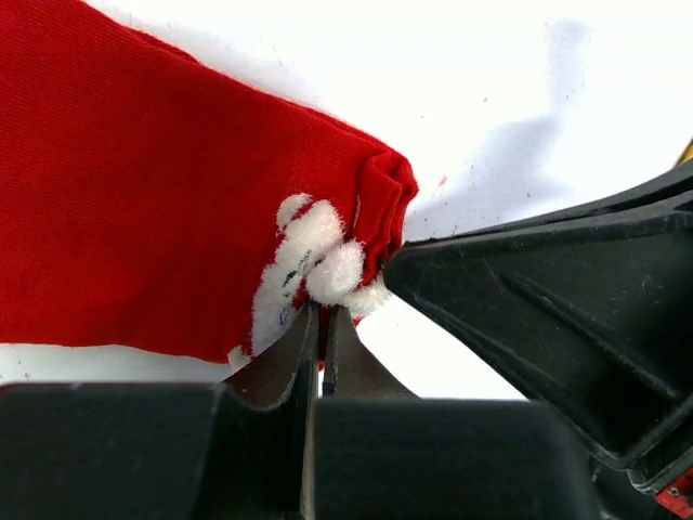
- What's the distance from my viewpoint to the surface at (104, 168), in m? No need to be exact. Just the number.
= 0.10
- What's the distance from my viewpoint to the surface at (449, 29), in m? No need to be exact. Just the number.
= 0.16
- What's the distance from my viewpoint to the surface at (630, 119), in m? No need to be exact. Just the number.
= 0.28
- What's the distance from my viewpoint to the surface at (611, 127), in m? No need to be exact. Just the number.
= 0.27
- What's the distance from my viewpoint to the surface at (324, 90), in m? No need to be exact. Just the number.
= 0.14
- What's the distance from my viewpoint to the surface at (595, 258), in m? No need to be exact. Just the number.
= 0.11
